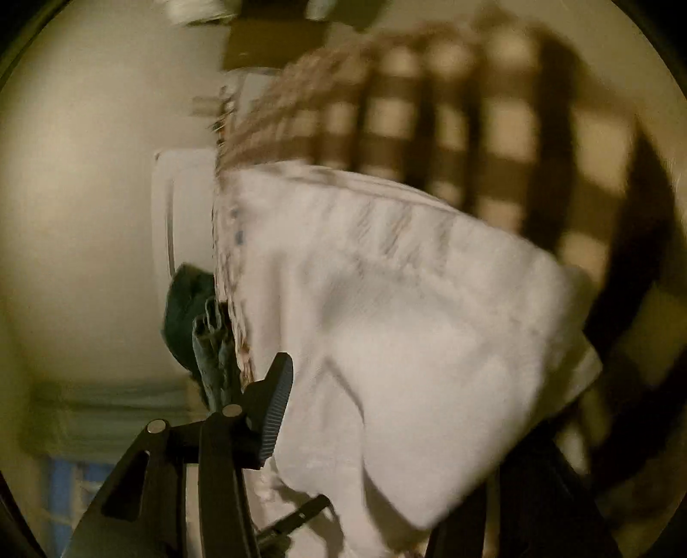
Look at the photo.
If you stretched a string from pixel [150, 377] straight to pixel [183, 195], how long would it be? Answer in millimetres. 1576 millimetres
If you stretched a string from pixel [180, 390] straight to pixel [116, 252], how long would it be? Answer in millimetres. 1375 millimetres
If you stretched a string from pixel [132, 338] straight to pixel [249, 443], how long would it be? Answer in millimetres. 2286 millimetres
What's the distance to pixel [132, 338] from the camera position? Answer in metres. 1.619 metres
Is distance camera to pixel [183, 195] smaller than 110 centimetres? nope
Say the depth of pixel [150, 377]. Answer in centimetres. 181.1 centimetres
